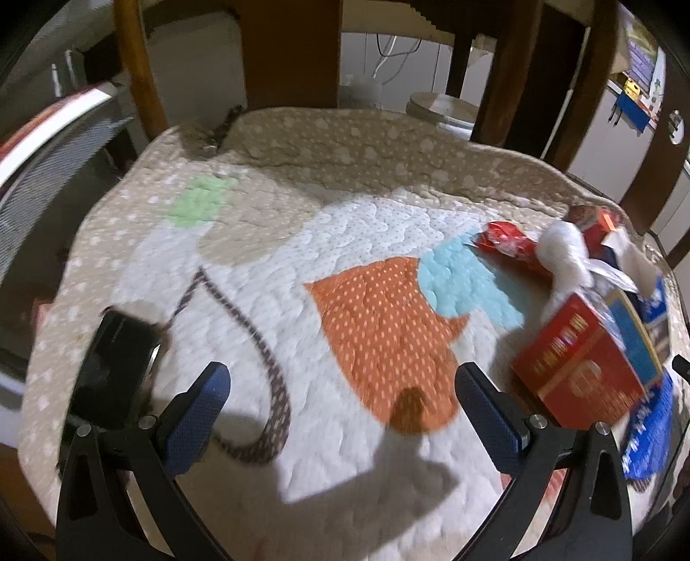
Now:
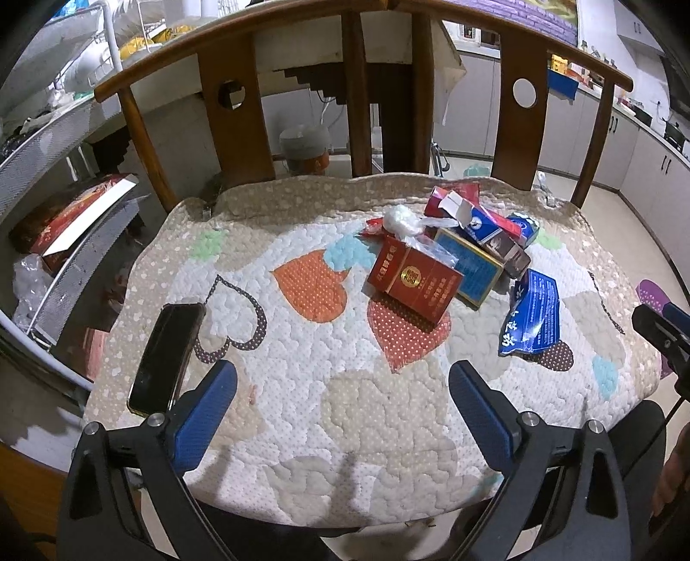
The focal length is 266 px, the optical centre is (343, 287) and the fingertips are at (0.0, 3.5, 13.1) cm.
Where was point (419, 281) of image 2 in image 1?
[592, 389]
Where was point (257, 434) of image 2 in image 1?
out of view
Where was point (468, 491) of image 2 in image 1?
out of view
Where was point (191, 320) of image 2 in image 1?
[143, 356]
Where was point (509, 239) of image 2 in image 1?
[666, 329]
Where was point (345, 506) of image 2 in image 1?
out of view
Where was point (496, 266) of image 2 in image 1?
[657, 369]
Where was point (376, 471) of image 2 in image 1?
out of view
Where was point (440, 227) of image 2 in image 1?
[618, 288]
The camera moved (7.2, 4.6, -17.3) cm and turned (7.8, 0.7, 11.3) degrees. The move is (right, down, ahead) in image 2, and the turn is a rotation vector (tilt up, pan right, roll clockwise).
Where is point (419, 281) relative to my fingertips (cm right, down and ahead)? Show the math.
In image 1: (592, 389)
Lens distortion: too large to triangulate
Depth ≈ 25.6 cm
Right of the camera ≈ 7.5 cm
Down from the camera ≈ -0.6 cm
Offset = (right, down, depth) - fingertips = (7.5, -0.6, 25.6) - (0.0, 3.5, 13.1) = (7.5, -4.1, 12.5) cm
Between the fingers? no
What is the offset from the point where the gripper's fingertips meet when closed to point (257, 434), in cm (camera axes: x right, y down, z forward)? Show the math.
In image 1: out of view, so can't triangulate
Depth ≈ 20.6 cm
Right of the camera ≈ -7.8 cm
Down from the camera ≈ 13.4 cm
Offset = (right, down, depth) - fingertips = (-7.8, 13.4, 20.6) - (0.0, 3.5, 13.1) = (-7.8, 9.9, 7.5) cm
Between the fingers? no
